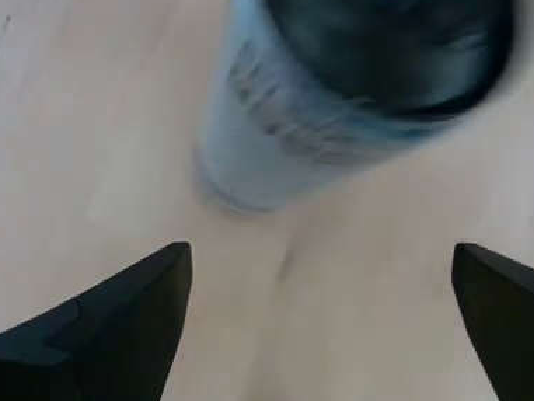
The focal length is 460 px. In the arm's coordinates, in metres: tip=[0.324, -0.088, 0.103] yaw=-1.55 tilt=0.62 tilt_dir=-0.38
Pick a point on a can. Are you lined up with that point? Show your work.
Can: pixel (359, 52)
Where the gripper would land if it went straight down: (237, 271)
Offset right in the picture ≈ -0.002 m
Offset up in the picture ≈ 0.039 m
Picture right, in the arm's axes = (cos(yaw), sin(yaw)) = (cos(-1.55), sin(-1.55)) = (0.021, -1.000)
Picture up, in the arm's axes = (-sin(yaw), cos(yaw)) = (1.000, 0.021)
Move = offset right × picture right + offset up × picture up = -0.002 × (0.021, -1.000) + 0.039 × (1.000, 0.021) = (0.039, 0.003) m
Target = tip + move = (0.324, -0.088) + (0.039, 0.003) = (0.363, -0.085) m
Length of the move = √(0.039² + 0.003²) = 0.039 m
Lined up (within 0.02 m)? 0.039 ≥ 0.02, so no
